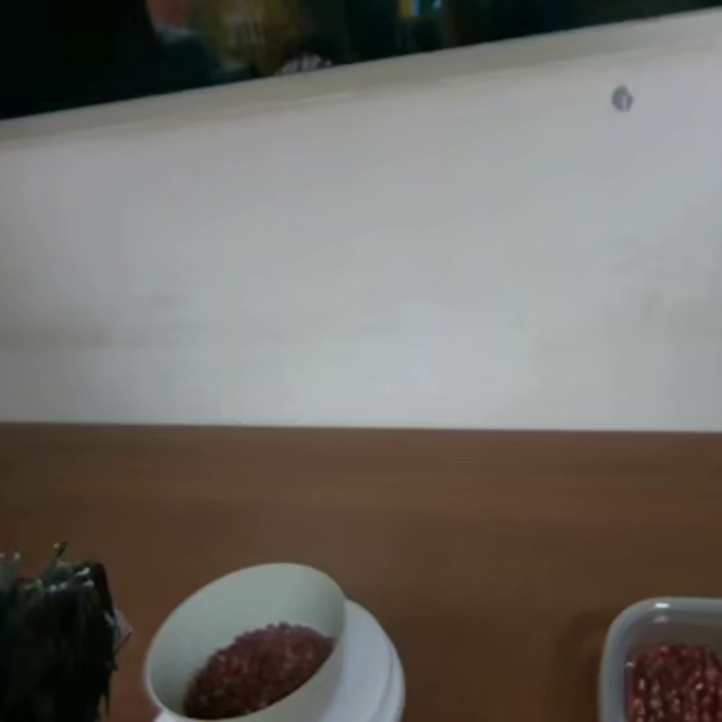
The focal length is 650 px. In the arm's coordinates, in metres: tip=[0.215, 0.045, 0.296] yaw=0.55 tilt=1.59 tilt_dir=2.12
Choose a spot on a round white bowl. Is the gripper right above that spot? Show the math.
Round white bowl: pixel (267, 594)
Going straight down, the gripper lands: below the image
Offset right in the image ~ -0.150 m
Offset up in the image ~ 0.269 m
Image right, in the arm's axes = (cos(yaw), sin(yaw)) = (cos(0.55), sin(0.55)) = (0.853, 0.523)
Image up, in the arm's axes = (-sin(yaw), cos(yaw)) = (-0.523, 0.853)
Move = offset right * image right + offset up * image up = -0.150 * (0.853, 0.523) + 0.269 * (-0.523, 0.853) = (-0.269, 0.151) m
Target = tip + move = (0.215, 0.045) + (-0.269, 0.151) = (-0.054, 0.196) m
Distance to move = sqrt((-0.269)**2 + 0.151**2) = 0.308 m
Lined up (within 0.02 m)? 0.308 >= 0.02, so no
